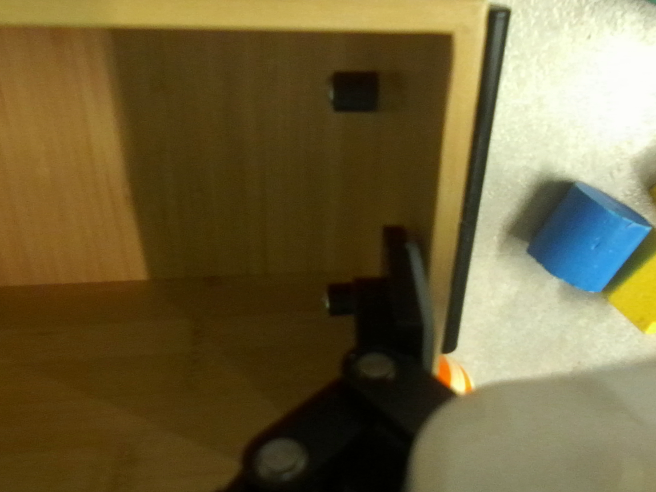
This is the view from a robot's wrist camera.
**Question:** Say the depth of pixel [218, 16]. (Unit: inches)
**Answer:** About 3.9 in

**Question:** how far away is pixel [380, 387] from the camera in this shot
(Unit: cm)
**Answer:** About 10.1 cm

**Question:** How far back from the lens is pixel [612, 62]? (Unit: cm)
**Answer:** About 26.2 cm

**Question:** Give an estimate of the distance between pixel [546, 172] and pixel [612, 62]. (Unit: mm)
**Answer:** About 57 mm

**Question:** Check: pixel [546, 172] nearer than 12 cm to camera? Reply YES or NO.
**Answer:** NO

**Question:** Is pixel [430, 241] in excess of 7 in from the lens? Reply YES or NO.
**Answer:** NO

